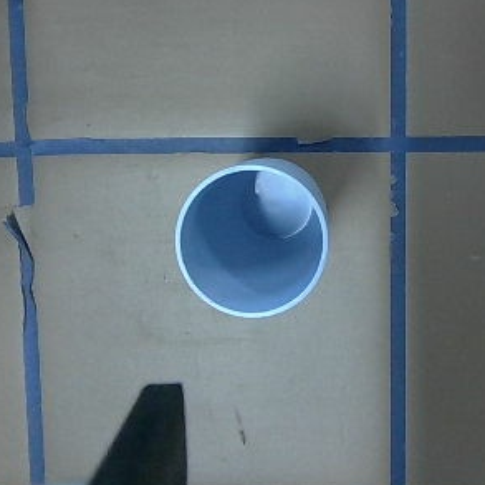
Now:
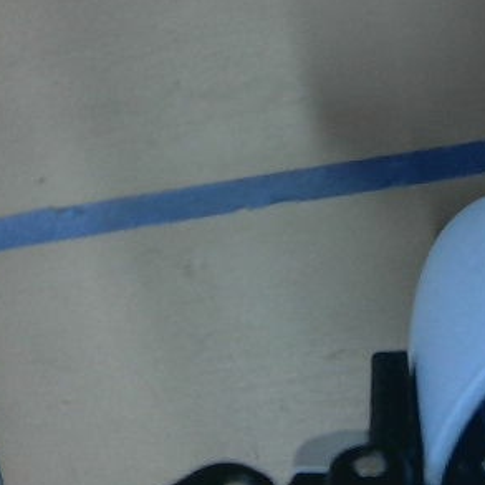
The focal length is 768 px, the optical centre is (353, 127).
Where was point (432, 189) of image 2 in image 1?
[265, 156]
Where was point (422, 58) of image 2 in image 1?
[269, 96]
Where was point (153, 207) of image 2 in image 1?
[137, 145]
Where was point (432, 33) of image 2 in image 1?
[275, 86]
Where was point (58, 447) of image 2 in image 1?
[65, 259]
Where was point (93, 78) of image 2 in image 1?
[122, 82]
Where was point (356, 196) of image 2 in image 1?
[231, 154]
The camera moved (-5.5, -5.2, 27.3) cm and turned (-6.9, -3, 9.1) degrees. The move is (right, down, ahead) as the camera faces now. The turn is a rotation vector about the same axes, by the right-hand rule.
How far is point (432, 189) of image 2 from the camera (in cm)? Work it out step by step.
Same point in image 1: (265, 156)
Lens distortion: small
With the camera's turn undone = (265, 156) rotated by (6.9, 3, -9.1) degrees = (304, 74)
Disparity in x = 304 - 432 = -128 px
Pixels from centre = 304 - 353 = -49 px
Depth = (focal length * move right - pixels from centre * move ahead) / disparity = (768 * (-5.5) - (-49) * 27.3) / (-128) = (-4224 - (-1337.7)) / (-128) = -2886.3 / (-128) = 22.5 cm
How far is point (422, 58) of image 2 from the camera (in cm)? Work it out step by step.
Same point in image 1: (269, 96)
Lens distortion: small
With the camera's turn undone = (269, 96) rotated by (6.9, 3, -9.1) degrees = (297, 14)
Disparity in x = 297 - 422 = -125 px
Pixels from centre = 297 - 353 = -56 px
Depth = (focal length * move right - pixels from centre * move ahead) / disparity = (768 * (-5.5) - (-56) * 27.3) / (-125) = (-4224 - (-1528.8)) / (-125) = -2695.2 / (-125) = 21.6 cm
